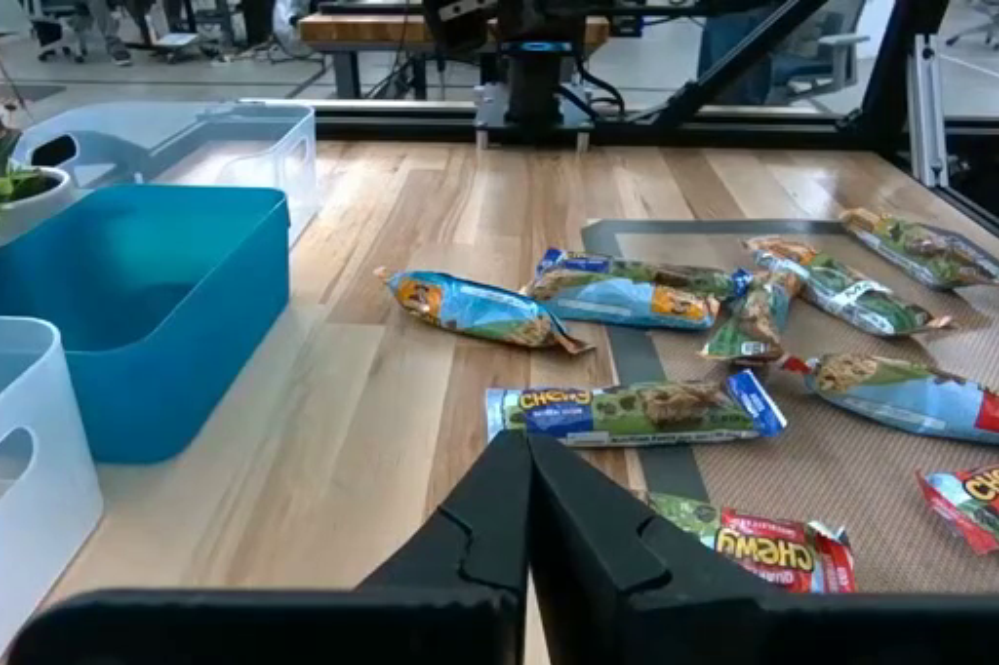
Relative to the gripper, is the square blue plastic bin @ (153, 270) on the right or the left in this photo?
Left.
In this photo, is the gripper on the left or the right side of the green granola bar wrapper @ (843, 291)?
Left.
